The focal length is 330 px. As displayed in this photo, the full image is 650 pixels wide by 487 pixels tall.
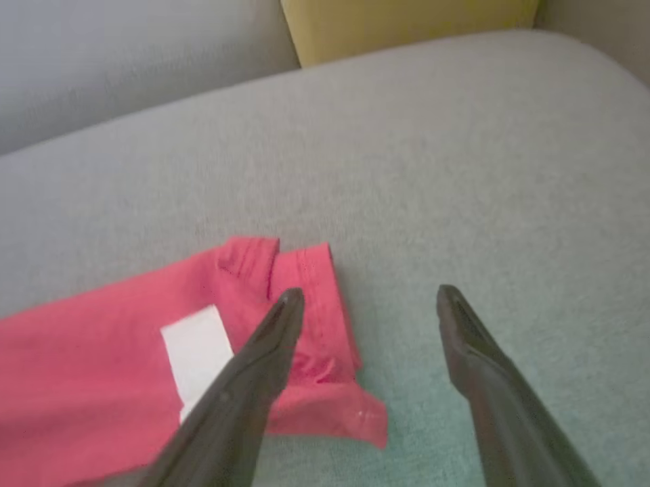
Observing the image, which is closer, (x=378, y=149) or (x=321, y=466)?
(x=321, y=466)

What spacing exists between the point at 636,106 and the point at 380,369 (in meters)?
0.280

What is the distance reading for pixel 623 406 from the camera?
132mm

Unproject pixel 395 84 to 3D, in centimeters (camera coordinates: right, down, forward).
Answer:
(5.9, -13.4, 28.5)

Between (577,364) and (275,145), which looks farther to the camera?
(275,145)

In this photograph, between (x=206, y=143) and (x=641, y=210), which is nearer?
(x=641, y=210)

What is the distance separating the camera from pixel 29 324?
0.181m

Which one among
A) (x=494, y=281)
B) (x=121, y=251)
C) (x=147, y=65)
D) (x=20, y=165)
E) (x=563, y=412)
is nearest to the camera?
(x=563, y=412)

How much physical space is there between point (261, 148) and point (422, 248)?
145mm

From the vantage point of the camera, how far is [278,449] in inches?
5.92

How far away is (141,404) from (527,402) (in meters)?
0.157

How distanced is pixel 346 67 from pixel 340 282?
22.0 cm

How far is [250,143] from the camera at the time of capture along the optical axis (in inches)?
10.50

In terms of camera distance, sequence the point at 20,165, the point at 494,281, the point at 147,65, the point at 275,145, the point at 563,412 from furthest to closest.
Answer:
1. the point at 147,65
2. the point at 20,165
3. the point at 275,145
4. the point at 494,281
5. the point at 563,412

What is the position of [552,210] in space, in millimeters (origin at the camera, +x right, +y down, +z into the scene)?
(139, -21, 190)

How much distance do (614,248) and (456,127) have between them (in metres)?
0.131

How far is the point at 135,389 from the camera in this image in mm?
155

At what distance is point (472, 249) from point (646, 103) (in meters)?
0.208

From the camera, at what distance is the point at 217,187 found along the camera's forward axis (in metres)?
0.244

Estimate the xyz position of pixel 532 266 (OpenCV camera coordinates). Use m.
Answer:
(0.116, 0.013, 0.173)

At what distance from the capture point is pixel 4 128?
0.465 meters

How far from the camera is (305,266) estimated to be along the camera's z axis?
0.167 metres

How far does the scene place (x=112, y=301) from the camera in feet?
0.583
